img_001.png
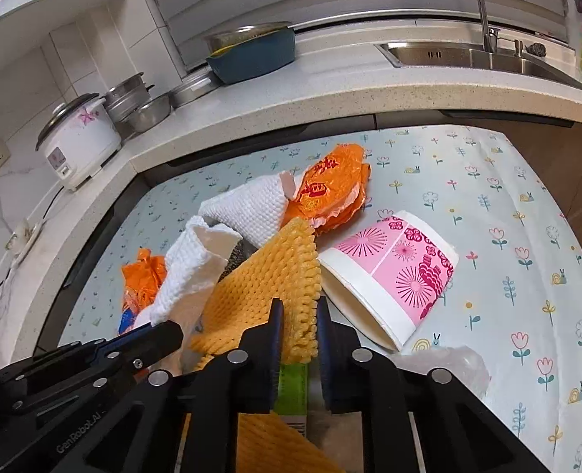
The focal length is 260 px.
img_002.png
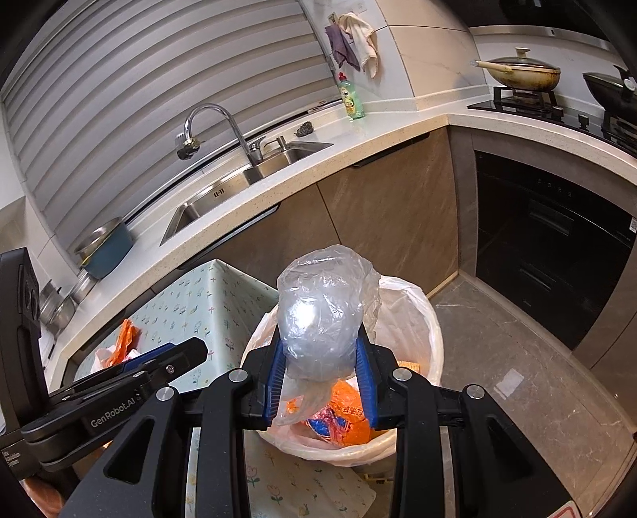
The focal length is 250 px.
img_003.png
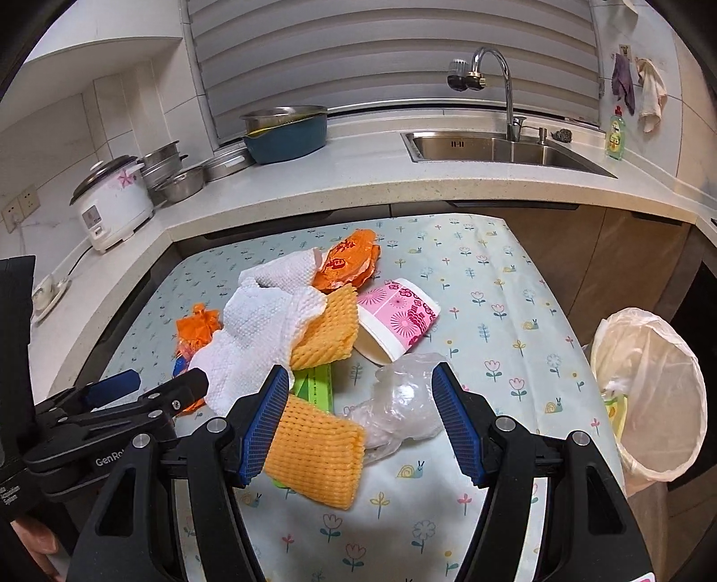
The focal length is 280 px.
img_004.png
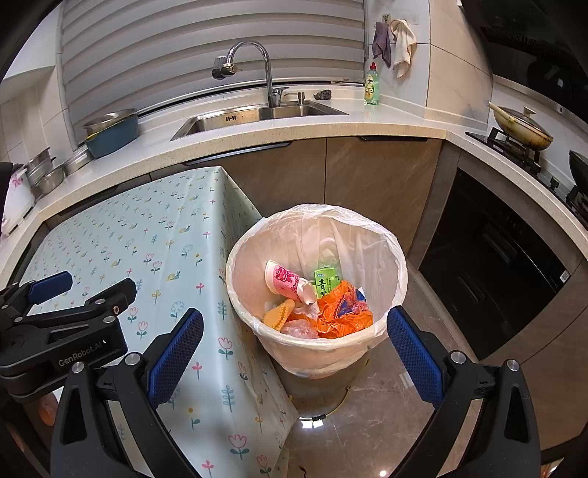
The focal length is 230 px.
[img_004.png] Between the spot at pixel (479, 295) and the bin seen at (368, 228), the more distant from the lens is the spot at pixel (479, 295).
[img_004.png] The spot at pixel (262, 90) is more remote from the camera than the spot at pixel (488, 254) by 0.290 metres.
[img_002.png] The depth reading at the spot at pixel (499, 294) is 0.856 metres.
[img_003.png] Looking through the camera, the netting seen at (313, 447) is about 0.166 metres away.
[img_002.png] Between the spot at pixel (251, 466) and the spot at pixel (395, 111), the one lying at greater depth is the spot at pixel (395, 111).
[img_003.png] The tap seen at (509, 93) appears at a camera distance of 0.600 metres.
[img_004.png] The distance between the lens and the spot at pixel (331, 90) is 0.964 metres.
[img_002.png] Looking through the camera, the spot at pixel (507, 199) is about 0.596 metres away.
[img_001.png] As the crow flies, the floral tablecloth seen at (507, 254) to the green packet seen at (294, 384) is 0.191 metres.
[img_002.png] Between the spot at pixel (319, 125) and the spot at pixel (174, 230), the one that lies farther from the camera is the spot at pixel (319, 125).
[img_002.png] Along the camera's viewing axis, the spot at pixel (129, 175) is 0.808 metres out.
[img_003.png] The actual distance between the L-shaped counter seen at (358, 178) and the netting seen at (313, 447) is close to 0.445 metres.
